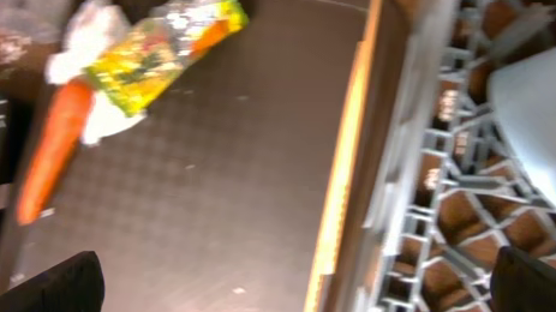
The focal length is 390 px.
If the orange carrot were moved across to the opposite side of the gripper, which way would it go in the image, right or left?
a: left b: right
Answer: b: right
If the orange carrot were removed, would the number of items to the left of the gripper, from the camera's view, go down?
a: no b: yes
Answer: b: yes
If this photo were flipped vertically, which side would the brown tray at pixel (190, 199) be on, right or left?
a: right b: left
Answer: b: left
